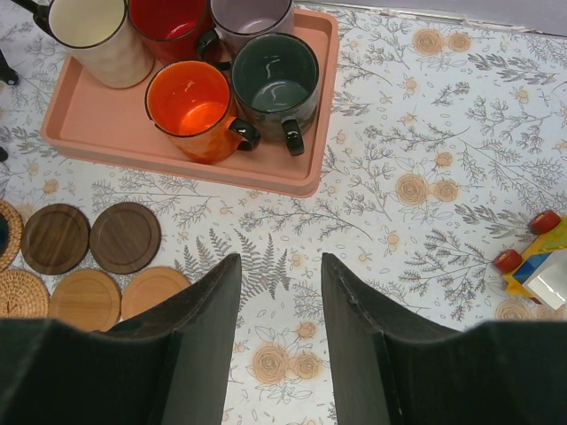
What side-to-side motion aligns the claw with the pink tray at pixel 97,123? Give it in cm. left 24 cm
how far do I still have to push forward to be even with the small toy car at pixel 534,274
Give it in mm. about 88 mm
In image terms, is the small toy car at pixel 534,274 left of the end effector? no
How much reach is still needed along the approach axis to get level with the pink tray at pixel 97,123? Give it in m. about 0.30 m
